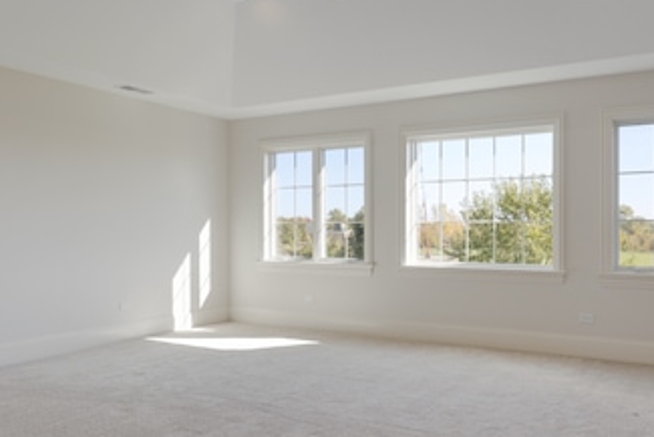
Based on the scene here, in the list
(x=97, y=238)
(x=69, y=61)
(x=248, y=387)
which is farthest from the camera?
(x=97, y=238)

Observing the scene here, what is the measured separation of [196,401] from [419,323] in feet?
9.75

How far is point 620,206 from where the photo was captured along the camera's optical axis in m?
5.35

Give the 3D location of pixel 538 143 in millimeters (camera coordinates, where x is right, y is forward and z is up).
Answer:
(2147, 5844, 748)

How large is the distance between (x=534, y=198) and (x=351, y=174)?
223cm

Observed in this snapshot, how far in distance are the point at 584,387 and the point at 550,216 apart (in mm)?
1970

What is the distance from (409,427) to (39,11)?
160 inches

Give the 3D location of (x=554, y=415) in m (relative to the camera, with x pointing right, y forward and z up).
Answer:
(1.47, 3.66, -1.28)

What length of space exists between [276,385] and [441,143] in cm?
336

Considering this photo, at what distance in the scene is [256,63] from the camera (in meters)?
6.29

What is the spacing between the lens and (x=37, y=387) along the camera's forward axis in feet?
14.9

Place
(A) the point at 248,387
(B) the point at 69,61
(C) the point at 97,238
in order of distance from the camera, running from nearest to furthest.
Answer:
(A) the point at 248,387
(B) the point at 69,61
(C) the point at 97,238

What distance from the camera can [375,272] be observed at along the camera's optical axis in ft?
22.1

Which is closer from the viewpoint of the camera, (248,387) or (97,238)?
(248,387)

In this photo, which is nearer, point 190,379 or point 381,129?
point 190,379

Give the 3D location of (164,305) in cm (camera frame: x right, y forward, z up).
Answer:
(-188, 696, -102)

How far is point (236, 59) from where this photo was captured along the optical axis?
636 centimetres

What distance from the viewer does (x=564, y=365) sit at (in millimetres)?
5019

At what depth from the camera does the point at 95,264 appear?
20.4ft

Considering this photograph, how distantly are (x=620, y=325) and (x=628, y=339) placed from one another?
0.14 m

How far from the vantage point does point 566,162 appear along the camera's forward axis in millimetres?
5531

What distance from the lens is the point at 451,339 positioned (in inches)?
240
